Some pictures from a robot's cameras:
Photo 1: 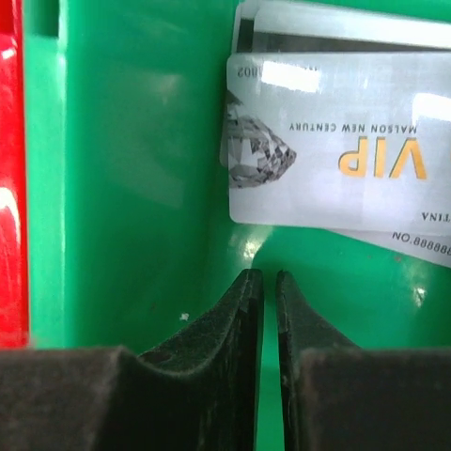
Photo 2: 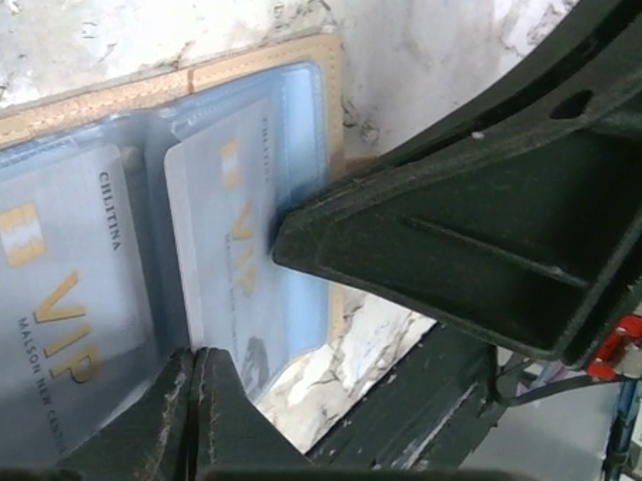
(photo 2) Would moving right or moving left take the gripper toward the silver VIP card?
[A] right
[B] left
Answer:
B
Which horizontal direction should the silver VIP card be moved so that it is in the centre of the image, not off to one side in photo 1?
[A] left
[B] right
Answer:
A
